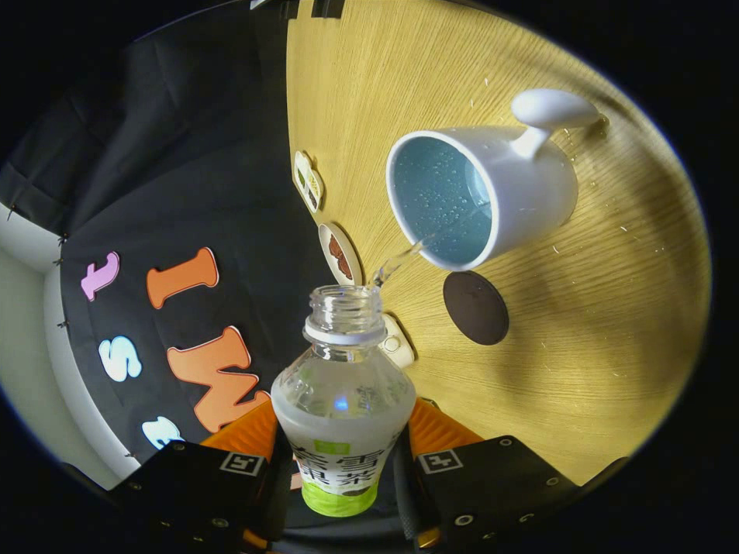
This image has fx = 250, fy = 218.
The dark round coaster @ (476, 307) lies at roughly 249mm from the camera.
The camera is separated from the white cup @ (522, 191) by 81mm.
Of pixel (162, 141) and the bottle @ (343, 400), the lower depth value goes to the bottle @ (343, 400).
The scene depth at pixel (443, 180) is 135mm.
From where the picture was taken, pixel (261, 254) is about 738mm away.
The scene depth at pixel (516, 281) is 195mm.
The distance from the camera to pixel (325, 325) is 91mm.
In camera coordinates, pixel (236, 369) has a depth of 627mm.
